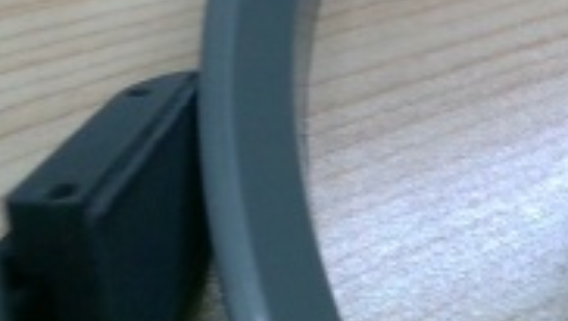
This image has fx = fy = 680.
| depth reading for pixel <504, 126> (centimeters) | 11 |
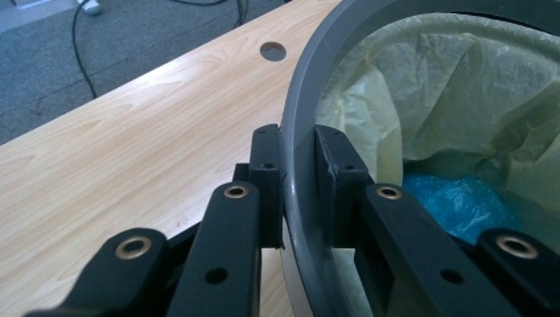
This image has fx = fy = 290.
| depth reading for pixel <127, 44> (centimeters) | 130 |
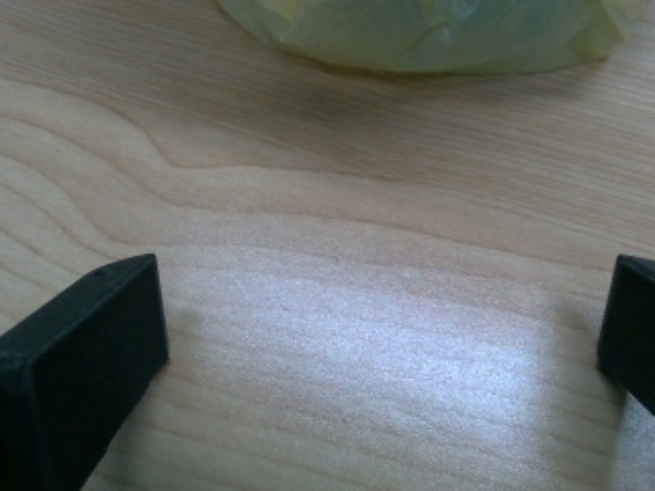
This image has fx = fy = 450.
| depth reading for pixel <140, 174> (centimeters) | 12 |
